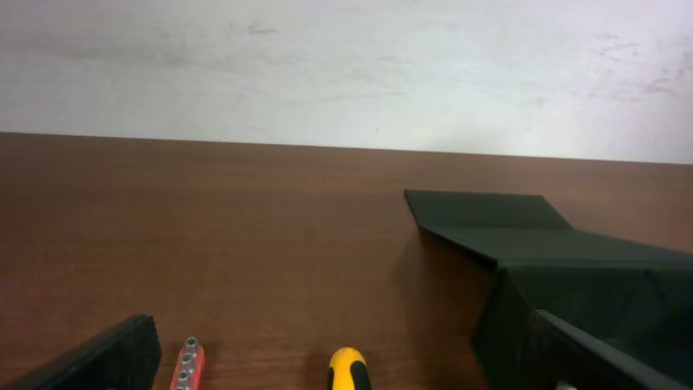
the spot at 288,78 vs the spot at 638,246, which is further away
The spot at 288,78.
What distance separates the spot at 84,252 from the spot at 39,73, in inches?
13.2 inches.
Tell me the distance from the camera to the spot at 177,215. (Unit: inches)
16.7 inches.
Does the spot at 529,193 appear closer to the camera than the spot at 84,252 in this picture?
Nope.
